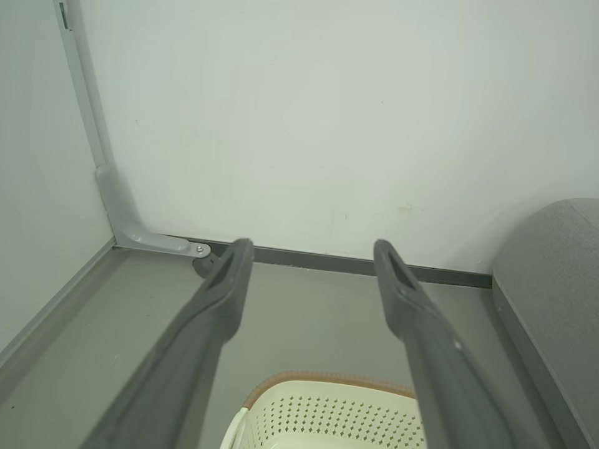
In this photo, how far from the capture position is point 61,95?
0.512 m

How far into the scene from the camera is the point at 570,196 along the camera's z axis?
2.070ft

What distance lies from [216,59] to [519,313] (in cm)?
76.4

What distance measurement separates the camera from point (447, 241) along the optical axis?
0.723 metres

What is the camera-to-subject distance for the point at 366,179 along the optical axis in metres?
0.649

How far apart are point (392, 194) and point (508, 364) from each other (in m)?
0.452

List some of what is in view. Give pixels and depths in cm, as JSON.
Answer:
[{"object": "basket", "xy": [328, 414], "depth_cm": 45.9}]

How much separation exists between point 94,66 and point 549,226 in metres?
0.918

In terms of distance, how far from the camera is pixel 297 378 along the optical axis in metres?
0.419

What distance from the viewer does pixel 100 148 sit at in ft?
2.039

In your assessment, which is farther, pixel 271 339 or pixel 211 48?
pixel 271 339

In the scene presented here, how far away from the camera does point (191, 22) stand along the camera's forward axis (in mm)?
514

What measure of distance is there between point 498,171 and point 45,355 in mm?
948

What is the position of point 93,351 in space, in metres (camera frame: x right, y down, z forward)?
(-0.383, 0.237, 0.551)

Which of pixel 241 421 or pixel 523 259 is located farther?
pixel 523 259

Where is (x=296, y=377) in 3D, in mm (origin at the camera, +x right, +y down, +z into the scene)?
(-4, 219, 419)

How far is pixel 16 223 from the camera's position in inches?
18.05

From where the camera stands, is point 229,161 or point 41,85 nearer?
point 41,85
